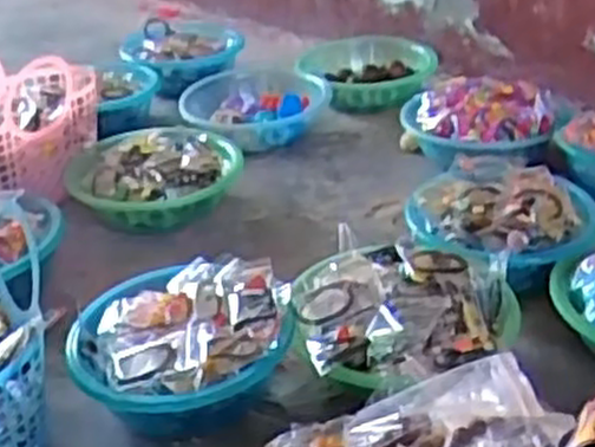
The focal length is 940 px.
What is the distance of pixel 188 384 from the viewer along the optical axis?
892 mm

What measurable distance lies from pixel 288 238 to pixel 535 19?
59.5cm

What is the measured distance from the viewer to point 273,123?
1.48m

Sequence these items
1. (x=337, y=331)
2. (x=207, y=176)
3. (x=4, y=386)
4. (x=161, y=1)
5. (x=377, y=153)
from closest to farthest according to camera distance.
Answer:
(x=4, y=386) < (x=337, y=331) < (x=207, y=176) < (x=377, y=153) < (x=161, y=1)

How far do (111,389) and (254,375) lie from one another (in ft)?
0.44

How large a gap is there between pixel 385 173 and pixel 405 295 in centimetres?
46.2

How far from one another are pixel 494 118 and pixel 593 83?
256 mm

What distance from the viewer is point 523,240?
3.395 ft

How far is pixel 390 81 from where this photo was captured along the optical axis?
158.2 cm

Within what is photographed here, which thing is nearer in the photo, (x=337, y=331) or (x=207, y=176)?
(x=337, y=331)

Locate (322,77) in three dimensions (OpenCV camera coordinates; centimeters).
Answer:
(4.6, -26.1, 168.4)

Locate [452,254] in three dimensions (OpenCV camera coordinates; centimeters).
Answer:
(16.8, 3.4, 101.8)

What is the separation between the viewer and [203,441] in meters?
0.93

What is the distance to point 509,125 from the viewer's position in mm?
1322

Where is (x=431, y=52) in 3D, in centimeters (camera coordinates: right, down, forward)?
(23.8, -30.3, 166.8)

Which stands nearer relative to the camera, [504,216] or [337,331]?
[337,331]

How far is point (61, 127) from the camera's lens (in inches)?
53.06

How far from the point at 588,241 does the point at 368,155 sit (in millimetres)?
491

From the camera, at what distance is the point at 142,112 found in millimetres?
1689

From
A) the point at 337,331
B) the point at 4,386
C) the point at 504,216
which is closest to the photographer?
the point at 4,386

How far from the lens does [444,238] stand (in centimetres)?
108.4

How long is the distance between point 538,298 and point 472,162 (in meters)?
0.27

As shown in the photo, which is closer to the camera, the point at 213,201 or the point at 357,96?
the point at 213,201
